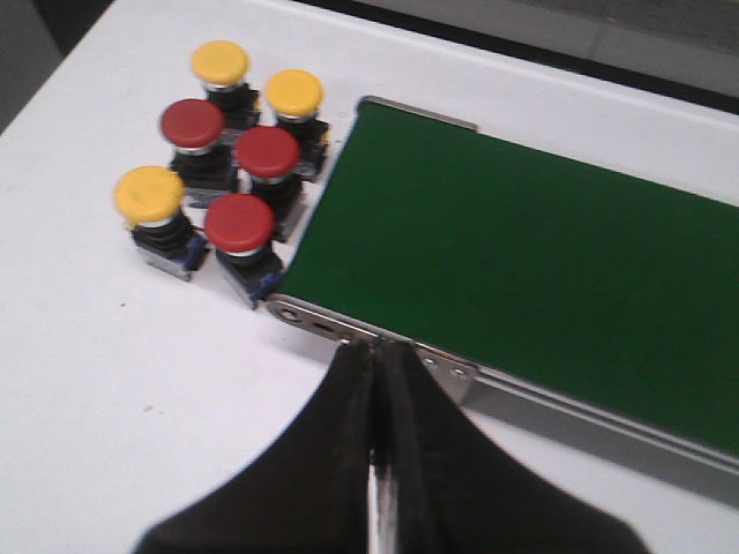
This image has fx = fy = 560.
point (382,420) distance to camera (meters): 0.103
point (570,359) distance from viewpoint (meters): 0.293
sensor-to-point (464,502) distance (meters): 0.064
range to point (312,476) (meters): 0.071
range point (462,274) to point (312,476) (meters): 0.251
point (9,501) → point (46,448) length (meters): 0.030
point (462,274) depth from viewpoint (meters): 0.314
